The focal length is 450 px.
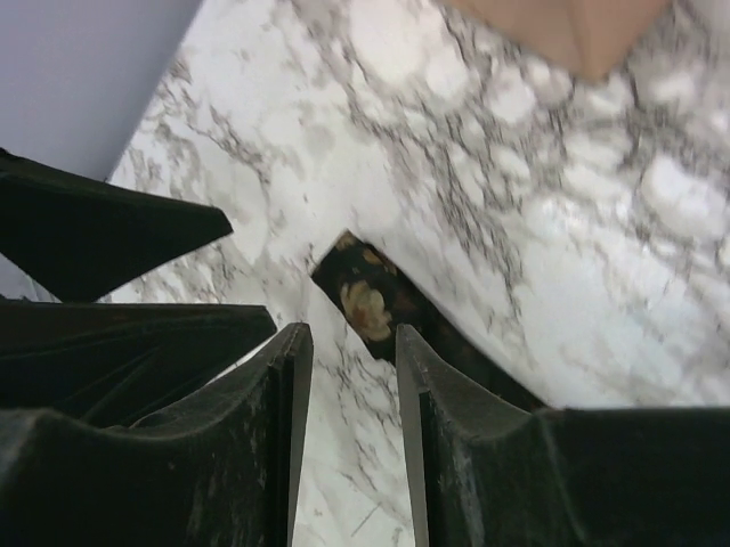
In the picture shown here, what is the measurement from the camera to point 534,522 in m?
0.036

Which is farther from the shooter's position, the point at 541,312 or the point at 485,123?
the point at 485,123

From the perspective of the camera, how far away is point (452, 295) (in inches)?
9.32

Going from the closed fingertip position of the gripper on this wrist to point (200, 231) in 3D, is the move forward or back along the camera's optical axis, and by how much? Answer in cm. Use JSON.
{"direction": "forward", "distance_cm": 4.2}

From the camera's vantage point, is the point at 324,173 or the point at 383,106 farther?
the point at 324,173

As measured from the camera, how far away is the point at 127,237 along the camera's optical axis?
0.586 feet

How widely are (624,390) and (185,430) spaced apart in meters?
0.188

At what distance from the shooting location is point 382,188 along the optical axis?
0.871ft

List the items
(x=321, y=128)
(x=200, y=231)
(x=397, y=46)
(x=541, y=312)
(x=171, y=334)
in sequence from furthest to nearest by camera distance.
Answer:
(x=321, y=128) > (x=397, y=46) > (x=541, y=312) > (x=200, y=231) > (x=171, y=334)

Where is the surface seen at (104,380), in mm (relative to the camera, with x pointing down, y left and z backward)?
(29, 75, -126)

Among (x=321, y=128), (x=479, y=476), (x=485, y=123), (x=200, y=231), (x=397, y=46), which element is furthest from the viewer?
(x=321, y=128)

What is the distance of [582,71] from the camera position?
0.200 meters

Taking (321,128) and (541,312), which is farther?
(321,128)

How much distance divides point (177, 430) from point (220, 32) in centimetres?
38.5

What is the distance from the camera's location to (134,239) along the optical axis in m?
0.180

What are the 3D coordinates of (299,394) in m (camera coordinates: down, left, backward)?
(0.035, 0.020, -0.131)

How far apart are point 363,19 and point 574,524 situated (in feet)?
1.024

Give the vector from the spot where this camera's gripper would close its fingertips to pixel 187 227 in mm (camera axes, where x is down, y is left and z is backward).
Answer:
(-40, 70, -38)

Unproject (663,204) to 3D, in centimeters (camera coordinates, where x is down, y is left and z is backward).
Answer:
(-3.1, -12.5, -18.8)

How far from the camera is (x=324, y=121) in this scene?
0.294 m

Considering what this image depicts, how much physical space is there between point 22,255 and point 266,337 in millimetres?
99

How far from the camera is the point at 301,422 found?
0.134m

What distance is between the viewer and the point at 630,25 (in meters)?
0.183

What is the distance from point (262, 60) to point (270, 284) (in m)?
0.168

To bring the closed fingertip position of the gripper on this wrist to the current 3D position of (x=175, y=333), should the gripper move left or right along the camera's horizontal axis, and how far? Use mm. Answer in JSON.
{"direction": "left", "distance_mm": 52}

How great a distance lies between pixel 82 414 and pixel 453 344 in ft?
0.511

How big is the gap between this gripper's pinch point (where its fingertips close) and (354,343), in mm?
121
